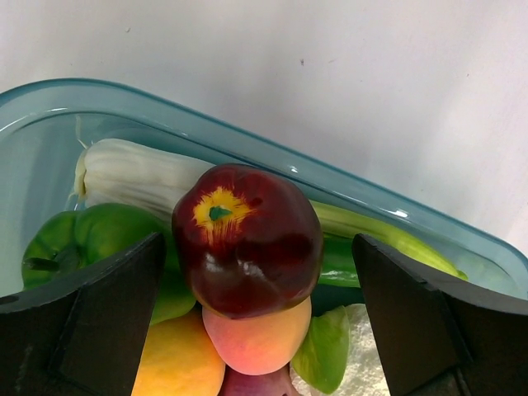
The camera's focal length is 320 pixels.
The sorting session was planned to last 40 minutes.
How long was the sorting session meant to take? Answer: It was meant to take 40 minutes.
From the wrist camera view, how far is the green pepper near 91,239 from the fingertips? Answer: 0.082 m
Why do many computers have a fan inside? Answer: The fan moves air through the computer to keep its parts from overheating.
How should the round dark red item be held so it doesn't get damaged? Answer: Gently, around its sides
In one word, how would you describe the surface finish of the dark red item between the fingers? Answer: Shiny
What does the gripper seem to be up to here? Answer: It seems to be picking up or putting down a piece of produce at a clear container.
